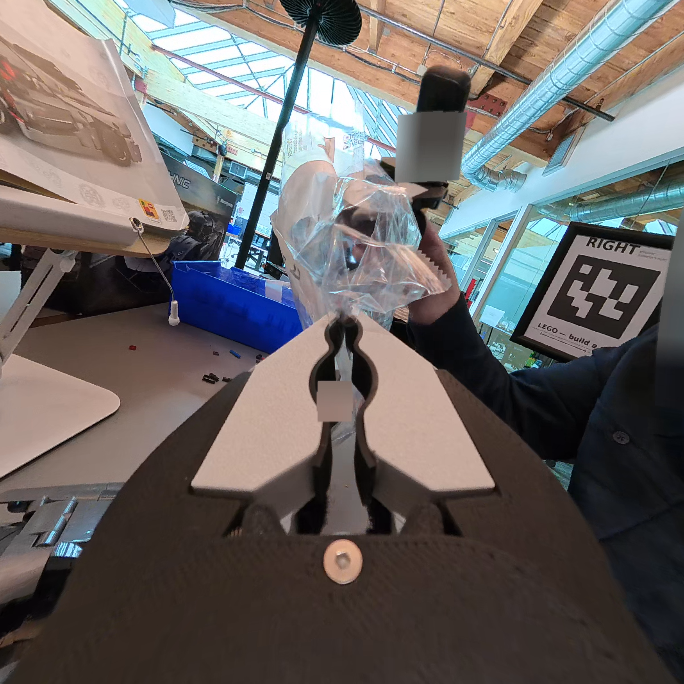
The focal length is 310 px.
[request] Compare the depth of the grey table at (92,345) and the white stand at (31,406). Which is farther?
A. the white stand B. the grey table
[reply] B.
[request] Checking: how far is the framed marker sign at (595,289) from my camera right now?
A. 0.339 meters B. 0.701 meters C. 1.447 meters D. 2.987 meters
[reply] B.
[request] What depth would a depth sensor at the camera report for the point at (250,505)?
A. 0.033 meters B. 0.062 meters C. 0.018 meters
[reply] B.
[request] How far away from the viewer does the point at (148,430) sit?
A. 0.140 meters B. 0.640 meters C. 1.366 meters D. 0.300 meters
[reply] D.
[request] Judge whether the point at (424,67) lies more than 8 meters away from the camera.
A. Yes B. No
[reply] B.
